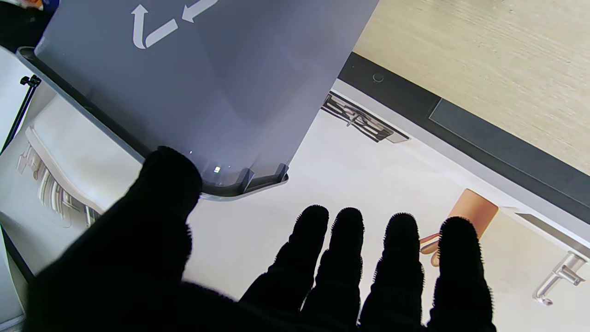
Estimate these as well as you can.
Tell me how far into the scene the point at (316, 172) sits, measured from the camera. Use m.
0.564

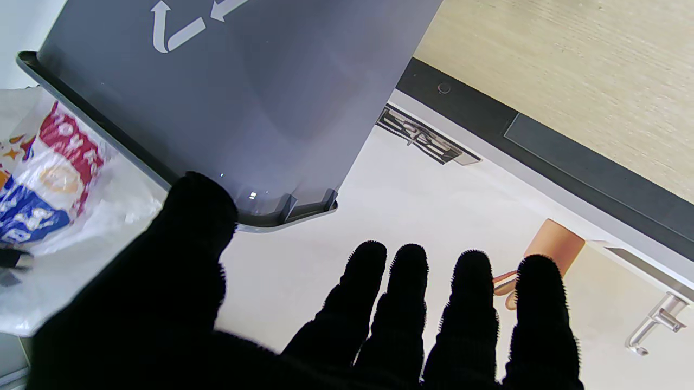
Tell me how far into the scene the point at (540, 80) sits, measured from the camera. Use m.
0.326

